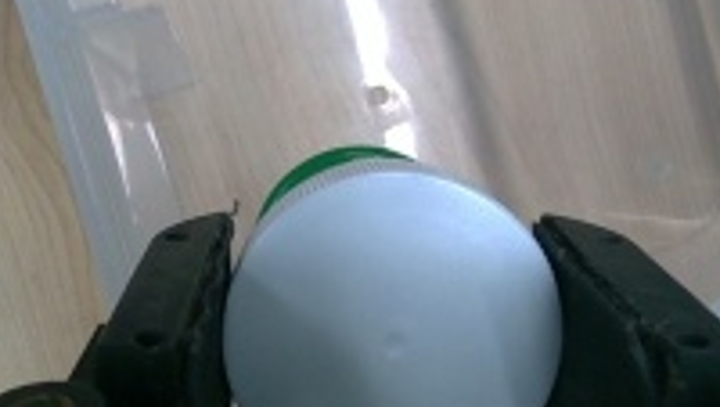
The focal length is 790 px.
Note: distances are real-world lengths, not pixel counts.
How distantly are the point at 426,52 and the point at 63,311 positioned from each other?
0.137m

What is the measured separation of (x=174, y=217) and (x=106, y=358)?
0.168 meters

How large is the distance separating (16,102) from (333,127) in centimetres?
9.6

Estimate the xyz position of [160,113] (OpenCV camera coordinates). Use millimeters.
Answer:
(-61, -27, 235)

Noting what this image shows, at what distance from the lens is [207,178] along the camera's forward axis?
237 millimetres

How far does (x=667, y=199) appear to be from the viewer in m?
0.257

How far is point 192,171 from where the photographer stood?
0.237 metres

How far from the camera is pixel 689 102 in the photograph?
10.14 inches

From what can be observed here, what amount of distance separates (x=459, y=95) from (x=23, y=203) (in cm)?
13.7

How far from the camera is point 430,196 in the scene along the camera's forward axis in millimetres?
89

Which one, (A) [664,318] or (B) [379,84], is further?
(B) [379,84]

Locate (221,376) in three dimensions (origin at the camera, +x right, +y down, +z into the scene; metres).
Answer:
(-0.016, 0.020, 0.088)

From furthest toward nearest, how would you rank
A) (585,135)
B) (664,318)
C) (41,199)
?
1. (585,135)
2. (41,199)
3. (664,318)

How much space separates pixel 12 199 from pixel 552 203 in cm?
16.7

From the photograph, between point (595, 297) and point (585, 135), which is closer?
point (595, 297)

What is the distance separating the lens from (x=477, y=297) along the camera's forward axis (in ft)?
0.293

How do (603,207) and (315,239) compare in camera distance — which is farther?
(603,207)

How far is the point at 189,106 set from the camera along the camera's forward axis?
0.236 metres

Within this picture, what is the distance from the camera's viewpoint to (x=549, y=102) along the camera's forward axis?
251 millimetres

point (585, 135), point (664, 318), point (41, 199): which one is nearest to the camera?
point (664, 318)

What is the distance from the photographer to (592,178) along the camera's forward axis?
25.4 centimetres

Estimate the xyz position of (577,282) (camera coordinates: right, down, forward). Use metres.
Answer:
(0.024, 0.009, 0.089)

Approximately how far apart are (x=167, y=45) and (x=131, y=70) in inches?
0.52
